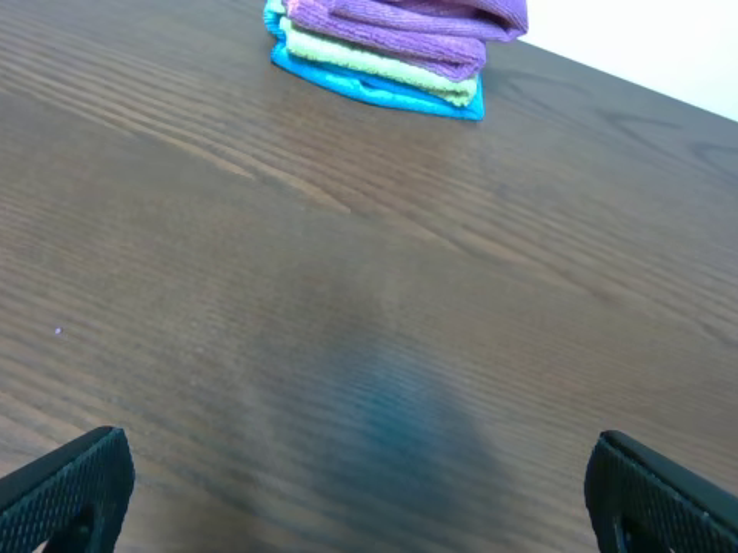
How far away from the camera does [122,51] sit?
1.137ft

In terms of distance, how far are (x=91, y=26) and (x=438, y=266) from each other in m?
0.31

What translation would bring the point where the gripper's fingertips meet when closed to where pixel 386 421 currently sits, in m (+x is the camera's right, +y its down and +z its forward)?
(0.012, 0.032, 0.133)

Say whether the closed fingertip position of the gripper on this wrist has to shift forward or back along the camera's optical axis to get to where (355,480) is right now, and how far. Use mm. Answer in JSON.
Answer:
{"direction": "forward", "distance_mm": 113}

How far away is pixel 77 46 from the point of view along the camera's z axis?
0.34m

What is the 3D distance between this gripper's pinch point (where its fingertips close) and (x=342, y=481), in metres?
0.12

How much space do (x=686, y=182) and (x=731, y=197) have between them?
45mm

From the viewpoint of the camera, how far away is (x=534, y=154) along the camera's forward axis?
0.41 meters

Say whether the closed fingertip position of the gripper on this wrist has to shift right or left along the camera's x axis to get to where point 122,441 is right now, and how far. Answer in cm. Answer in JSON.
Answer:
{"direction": "left", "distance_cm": 4.3}

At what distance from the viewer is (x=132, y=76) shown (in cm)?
33.3

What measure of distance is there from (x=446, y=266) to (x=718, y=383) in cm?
17.6

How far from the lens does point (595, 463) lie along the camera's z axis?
0.09 meters

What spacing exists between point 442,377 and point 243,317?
0.10 metres

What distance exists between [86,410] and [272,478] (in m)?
0.08

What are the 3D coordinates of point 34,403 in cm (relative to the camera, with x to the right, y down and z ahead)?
(-13.2, 5.0, 19.2)

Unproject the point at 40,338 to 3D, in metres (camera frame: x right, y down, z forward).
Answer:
(-0.141, 0.027, 0.208)

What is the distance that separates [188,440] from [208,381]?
2.7 centimetres

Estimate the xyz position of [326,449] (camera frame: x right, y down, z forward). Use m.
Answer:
(-0.018, 0.074, 0.213)

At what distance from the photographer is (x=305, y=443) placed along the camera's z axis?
21.2 centimetres

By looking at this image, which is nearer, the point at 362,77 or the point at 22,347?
the point at 22,347

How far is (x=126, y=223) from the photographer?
0.843 feet

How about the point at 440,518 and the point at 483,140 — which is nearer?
the point at 440,518

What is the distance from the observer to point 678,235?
0.39m

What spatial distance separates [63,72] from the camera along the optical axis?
1.039ft

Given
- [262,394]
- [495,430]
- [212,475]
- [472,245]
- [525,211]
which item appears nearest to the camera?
[212,475]

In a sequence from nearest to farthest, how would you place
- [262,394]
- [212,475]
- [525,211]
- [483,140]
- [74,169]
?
[212,475], [262,394], [74,169], [525,211], [483,140]

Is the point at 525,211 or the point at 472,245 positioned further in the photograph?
the point at 525,211
